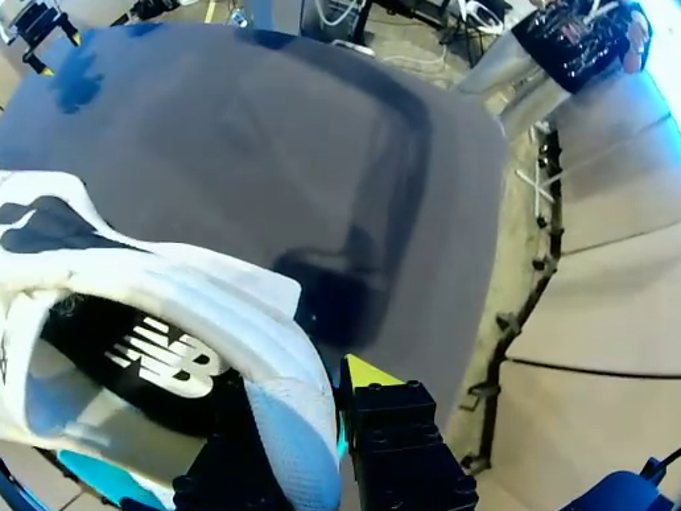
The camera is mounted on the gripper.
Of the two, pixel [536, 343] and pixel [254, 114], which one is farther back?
pixel [536, 343]
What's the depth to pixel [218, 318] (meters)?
around 0.066 metres
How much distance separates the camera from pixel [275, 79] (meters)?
around 0.473 metres
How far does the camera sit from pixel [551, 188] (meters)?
around 1.569 metres
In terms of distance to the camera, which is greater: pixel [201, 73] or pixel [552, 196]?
pixel [552, 196]
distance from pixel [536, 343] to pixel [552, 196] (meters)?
around 1.161 metres
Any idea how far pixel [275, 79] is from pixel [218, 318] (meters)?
around 0.560 metres
